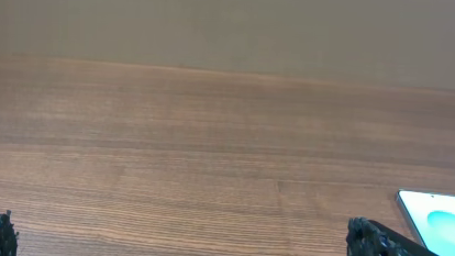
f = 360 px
Q: In order to align with the phone, should the arm translate left or right?
A: right
Q: what depth is the phone at
[m] Just the number.
A: 0.323
